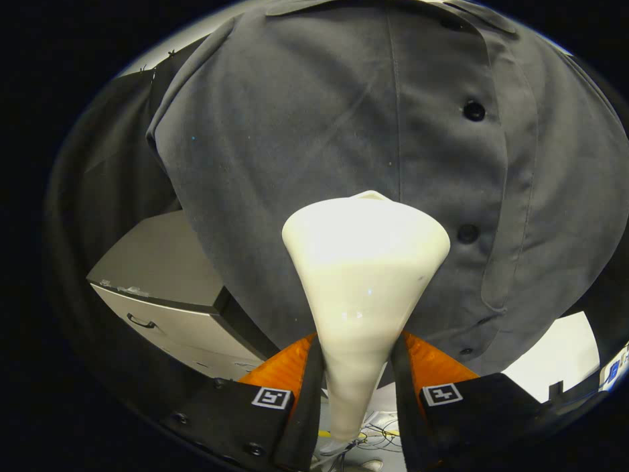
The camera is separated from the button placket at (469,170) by 4 in.
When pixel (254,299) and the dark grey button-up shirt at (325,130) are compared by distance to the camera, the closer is the dark grey button-up shirt at (325,130).
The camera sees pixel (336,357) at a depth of 4 in.
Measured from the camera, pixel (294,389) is 3 in away.
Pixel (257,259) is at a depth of 7 in.
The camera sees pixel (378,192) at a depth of 5 in.
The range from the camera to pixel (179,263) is 12 in.
